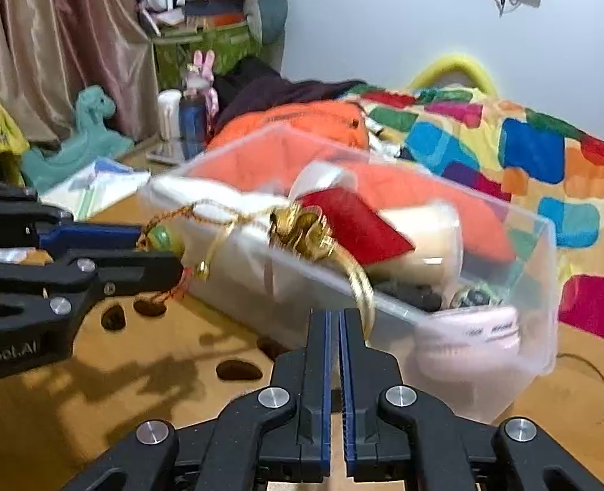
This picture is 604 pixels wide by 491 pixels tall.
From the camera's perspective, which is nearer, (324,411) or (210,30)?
(324,411)

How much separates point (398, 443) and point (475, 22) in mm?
1673

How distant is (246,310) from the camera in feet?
0.778

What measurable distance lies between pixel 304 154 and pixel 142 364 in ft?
0.718

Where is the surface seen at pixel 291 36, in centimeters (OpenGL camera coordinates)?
(-6.8, 104.5, -173.2)

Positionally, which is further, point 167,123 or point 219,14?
point 219,14

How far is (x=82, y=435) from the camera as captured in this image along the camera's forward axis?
0.552 ft

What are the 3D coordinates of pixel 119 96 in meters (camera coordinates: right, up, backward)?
(-0.927, 0.725, -1.668)

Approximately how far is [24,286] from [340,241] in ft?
0.516

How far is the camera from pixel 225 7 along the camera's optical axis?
4.985 feet

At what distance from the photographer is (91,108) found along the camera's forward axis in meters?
1.539

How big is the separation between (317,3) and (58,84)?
1.308 meters

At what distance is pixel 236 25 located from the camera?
1.553 m

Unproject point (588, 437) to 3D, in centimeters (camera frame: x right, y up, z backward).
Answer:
(18.6, -13.2, -17.9)

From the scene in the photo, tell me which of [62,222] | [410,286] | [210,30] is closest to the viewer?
[62,222]

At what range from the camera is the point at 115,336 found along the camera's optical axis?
228 millimetres

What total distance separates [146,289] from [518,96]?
167.6 cm

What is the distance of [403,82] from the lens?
1598 mm

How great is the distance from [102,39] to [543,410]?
2.025 metres

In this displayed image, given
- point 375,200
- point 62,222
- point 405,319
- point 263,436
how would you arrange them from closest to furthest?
1. point 263,436
2. point 62,222
3. point 405,319
4. point 375,200

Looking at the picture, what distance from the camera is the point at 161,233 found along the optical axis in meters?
0.163

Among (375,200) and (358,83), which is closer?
(375,200)

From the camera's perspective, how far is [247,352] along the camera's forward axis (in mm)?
232
